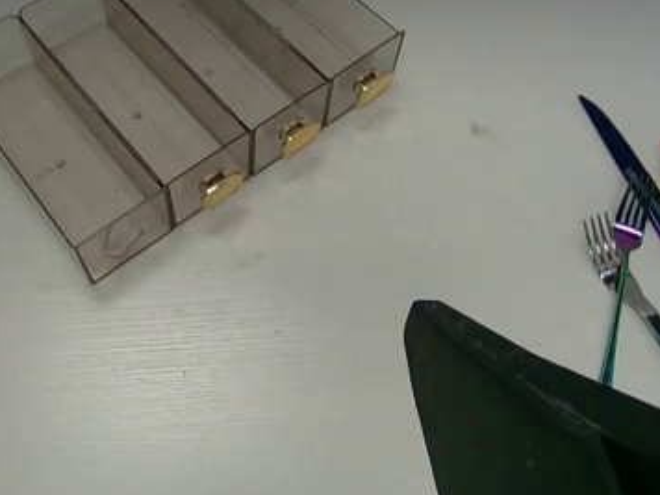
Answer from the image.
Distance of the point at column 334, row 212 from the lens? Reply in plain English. Looks like 585 millimeters.
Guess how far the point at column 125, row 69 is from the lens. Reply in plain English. Looks like 629 millimeters.
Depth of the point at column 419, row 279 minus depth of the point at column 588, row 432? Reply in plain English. It's 481 millimeters deeper.
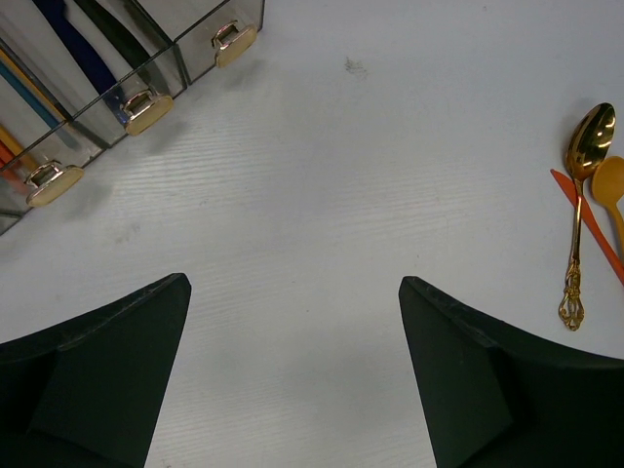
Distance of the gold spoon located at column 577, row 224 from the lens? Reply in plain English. Looks like 349 millimeters.
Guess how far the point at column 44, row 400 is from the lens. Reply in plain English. Looks like 69 millimeters.
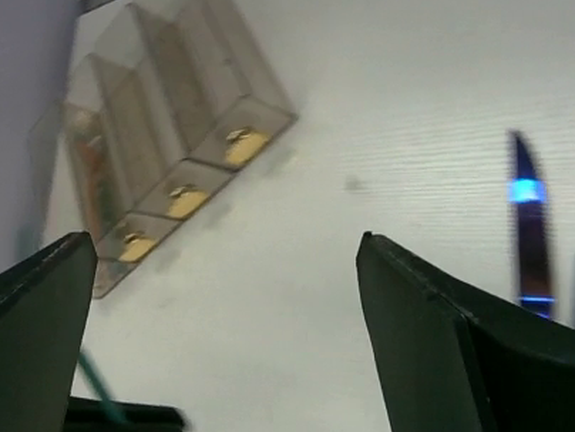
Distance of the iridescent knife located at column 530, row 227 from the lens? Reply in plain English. Looks like 347 millimeters.
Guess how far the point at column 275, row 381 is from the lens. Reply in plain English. Looks like 450 millimeters.
